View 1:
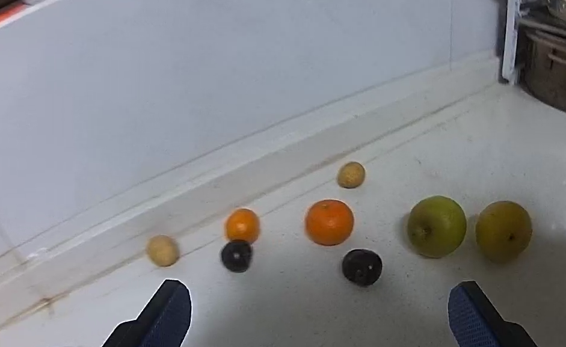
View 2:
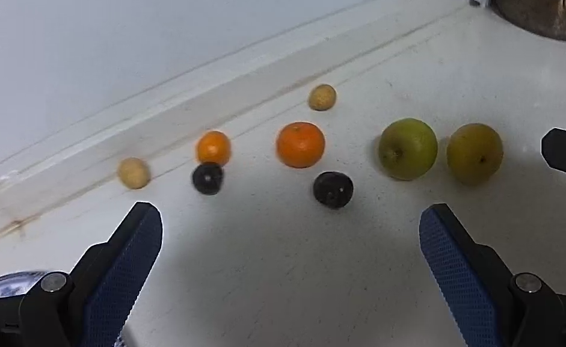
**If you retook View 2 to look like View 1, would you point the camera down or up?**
up

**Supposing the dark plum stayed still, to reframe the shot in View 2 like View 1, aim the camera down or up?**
up

